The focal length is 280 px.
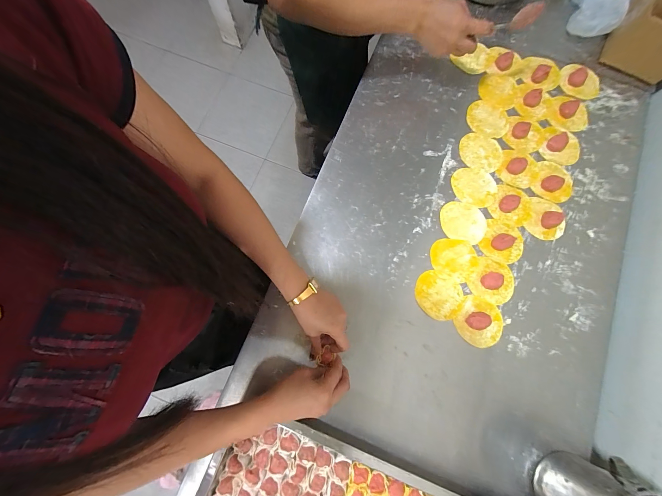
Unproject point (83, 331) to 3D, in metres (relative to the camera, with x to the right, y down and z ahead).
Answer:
(-0.148, 0.050, 0.166)

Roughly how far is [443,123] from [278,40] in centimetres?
42.1

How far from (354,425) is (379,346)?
5.26 inches

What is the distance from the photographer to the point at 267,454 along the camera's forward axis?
41.7 cm

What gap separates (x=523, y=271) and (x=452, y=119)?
13.14 inches

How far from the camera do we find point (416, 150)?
0.567 m

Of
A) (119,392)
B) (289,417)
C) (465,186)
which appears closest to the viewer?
(119,392)

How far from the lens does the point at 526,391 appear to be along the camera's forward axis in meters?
0.476

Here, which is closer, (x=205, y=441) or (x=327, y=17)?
(x=205, y=441)

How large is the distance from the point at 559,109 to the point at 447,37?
1.009ft

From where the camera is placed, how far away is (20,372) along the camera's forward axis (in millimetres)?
146

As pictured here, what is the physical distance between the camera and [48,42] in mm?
156

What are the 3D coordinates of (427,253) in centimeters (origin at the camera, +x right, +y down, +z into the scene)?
(18.1, 1.0, 52.2)

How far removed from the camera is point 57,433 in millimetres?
162

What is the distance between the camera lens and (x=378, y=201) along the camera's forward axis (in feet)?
1.780

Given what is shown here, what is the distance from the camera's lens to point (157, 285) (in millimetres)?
202

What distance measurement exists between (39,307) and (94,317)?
2.6 cm

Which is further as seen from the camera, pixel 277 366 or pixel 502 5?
pixel 502 5

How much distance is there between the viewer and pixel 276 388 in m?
0.383

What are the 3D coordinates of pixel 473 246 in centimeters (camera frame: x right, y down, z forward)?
(26.9, -0.3, 52.7)

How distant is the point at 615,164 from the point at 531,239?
246mm

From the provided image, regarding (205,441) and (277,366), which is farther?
(277,366)

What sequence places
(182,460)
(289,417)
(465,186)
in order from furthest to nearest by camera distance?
(465,186) > (289,417) > (182,460)
